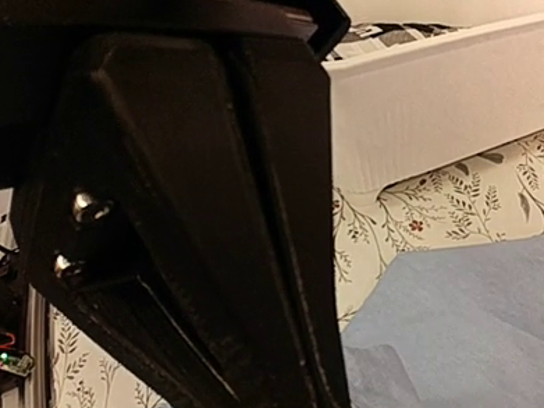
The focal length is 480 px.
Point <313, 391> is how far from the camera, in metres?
0.069 metres.
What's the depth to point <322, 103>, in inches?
3.2 inches.
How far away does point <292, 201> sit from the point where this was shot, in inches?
2.9 inches.
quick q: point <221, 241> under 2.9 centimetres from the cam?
No.
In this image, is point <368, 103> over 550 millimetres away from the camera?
No.
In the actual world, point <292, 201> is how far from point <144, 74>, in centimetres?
2.9 centimetres.
